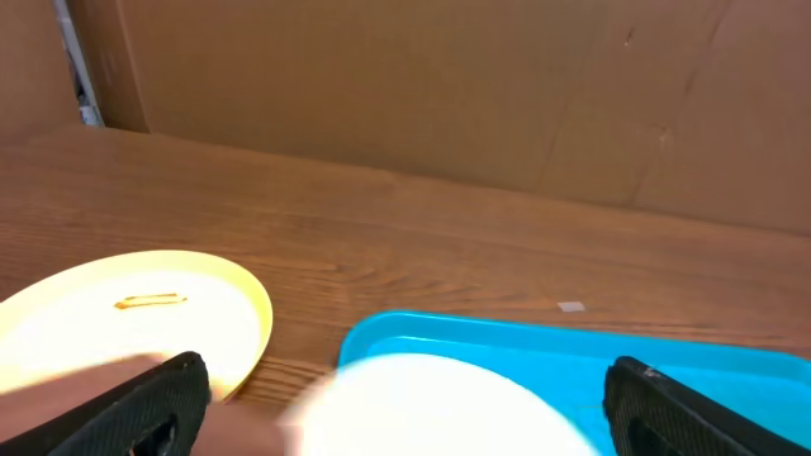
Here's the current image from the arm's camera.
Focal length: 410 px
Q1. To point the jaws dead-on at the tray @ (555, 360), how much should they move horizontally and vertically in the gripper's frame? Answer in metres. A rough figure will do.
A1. right 0.12 m; down 0.17 m

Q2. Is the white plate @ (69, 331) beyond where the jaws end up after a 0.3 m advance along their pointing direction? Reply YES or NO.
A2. NO

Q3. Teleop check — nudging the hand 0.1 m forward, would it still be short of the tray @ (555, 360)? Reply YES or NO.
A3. YES

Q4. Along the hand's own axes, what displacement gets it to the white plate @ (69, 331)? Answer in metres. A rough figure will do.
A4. left 0.24 m; down 0.12 m; forward 0.16 m

